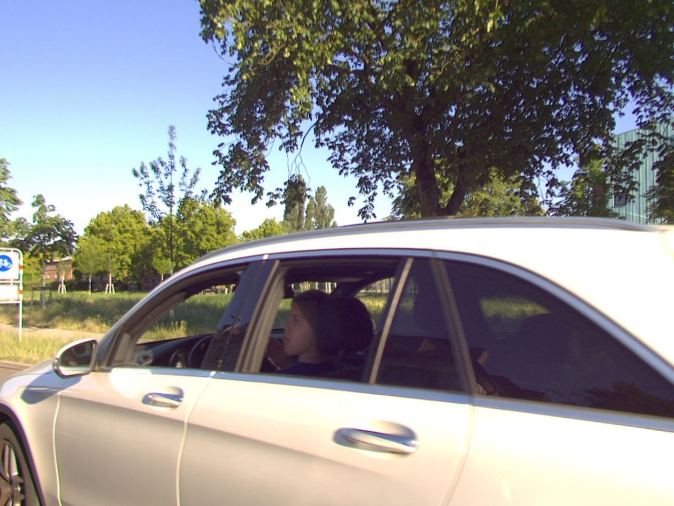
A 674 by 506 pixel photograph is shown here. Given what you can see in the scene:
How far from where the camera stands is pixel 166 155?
16547 mm

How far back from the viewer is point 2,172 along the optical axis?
38334mm

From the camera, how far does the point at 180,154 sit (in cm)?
1699

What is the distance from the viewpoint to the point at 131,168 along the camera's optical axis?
16.2 meters

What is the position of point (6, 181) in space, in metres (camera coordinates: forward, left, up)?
(38.00, 22.90, 4.75)

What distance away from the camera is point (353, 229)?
1.91m

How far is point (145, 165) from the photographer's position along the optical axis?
1662 centimetres

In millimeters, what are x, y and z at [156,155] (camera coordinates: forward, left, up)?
(16760, 5550, 2927)

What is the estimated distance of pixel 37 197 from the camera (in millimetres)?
24664

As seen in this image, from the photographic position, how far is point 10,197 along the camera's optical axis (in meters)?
38.1

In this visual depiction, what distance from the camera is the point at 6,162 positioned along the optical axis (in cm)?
3913
